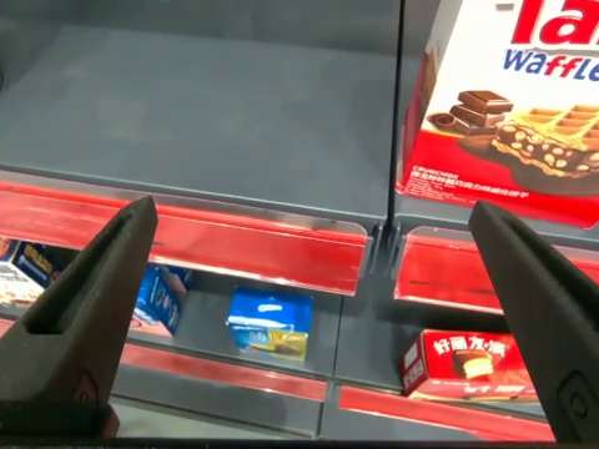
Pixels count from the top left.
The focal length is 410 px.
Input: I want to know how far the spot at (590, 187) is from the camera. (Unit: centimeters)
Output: From where the picture was taken, the spot at (590, 187) is about 18.3 centimeters away.
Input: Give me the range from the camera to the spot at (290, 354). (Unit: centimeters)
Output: The spot at (290, 354) is at a depth of 55.2 centimeters.
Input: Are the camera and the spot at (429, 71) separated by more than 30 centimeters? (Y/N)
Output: N
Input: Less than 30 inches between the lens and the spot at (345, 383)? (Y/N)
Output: Y
